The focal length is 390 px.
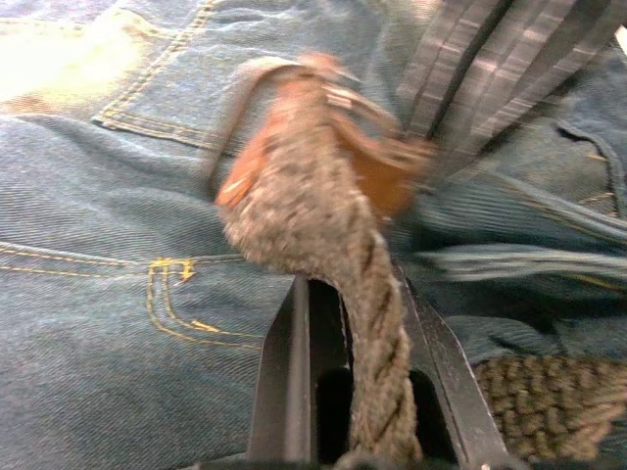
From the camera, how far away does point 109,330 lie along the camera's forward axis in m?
0.13

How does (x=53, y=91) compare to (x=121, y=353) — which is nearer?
(x=121, y=353)

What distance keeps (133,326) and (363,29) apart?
0.720 ft

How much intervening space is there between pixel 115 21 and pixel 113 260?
187 millimetres

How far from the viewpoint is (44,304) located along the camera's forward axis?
0.445 ft

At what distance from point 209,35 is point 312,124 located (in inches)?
8.59

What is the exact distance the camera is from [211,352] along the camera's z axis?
0.13 meters

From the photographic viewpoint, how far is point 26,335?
129 mm

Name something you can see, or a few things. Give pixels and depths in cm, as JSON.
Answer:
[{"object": "braided belt", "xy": [313, 211], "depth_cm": 6.6}]

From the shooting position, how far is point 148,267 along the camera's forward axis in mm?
147

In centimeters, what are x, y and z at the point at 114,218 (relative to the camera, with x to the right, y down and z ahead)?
(-8.3, -0.7, 15.9)

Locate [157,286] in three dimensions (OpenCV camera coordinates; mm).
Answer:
(-58, 19, 143)

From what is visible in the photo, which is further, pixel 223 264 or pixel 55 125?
pixel 55 125

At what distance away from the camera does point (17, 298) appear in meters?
0.14

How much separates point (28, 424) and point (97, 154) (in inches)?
4.57

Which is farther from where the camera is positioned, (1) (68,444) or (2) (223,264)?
(2) (223,264)

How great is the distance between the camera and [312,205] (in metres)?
0.07

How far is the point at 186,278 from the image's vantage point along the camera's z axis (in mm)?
145
